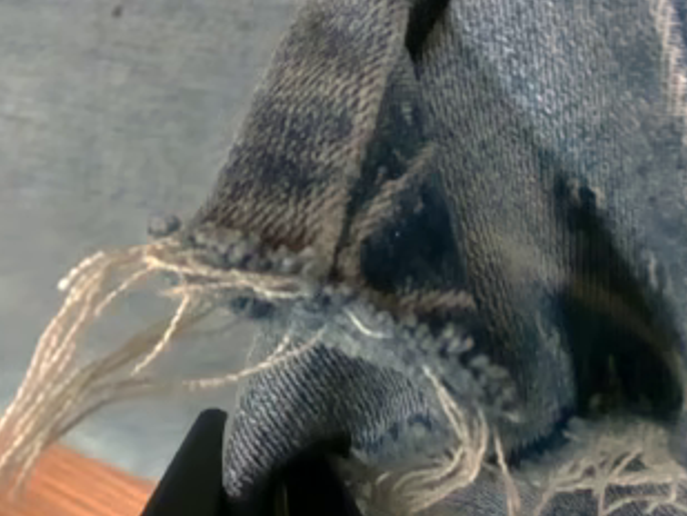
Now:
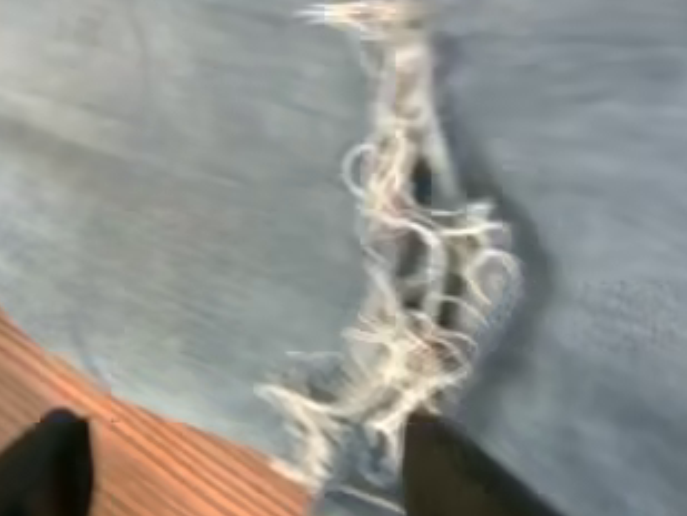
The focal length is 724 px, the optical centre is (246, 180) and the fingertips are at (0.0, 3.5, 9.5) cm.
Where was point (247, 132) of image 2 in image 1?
out of view
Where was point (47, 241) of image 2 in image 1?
out of view
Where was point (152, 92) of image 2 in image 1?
out of view
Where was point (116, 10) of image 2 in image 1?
out of view
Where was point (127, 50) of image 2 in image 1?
out of view
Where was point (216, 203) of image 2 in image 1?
out of view
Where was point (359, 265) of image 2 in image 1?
[65, 251]
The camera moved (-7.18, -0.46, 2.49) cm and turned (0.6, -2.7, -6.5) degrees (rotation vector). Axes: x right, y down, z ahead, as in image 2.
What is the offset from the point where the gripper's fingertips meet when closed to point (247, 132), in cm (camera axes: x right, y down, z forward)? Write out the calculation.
Match in image 1: out of view, so can't triangulate
Estimated depth ≈ 19.8 cm
Right of the camera = (x − centre x) × depth ÷ focal length = (247 − 246) × 19.8 ÷ 724 = 0.0 cm
Down from the camera = (y − centre y) × depth ÷ focal length = (132 − 180) × 19.8 ÷ 724 = -1.3 cm
From the fingertips = (right, down, depth) − fingertips = (0.0, -1.3, 19.8) − (0.0, 3.5, 9.5) = (0.0, -4.8, 10.3) cm
Between the fingers? no
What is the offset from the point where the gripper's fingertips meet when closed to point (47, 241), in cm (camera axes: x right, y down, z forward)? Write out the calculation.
Match in image 1: out of view, so can't triangulate
Estimated depth ≈ 22.4 cm
Right of the camera = (x − centre x) × depth ÷ focal length = (47 − 246) × 22.4 ÷ 724 = -6.2 cm
Down from the camera = (y − centre y) × depth ÷ focal length = (241 − 180) × 22.4 ÷ 724 = 1.9 cm
From the fingertips = (right, down, depth) − fingertips = (-6.2, 1.9, 22.4) − (0.0, 3.5, 9.5) = (-6.2, -1.6, 12.9) cm
Between the fingers? no
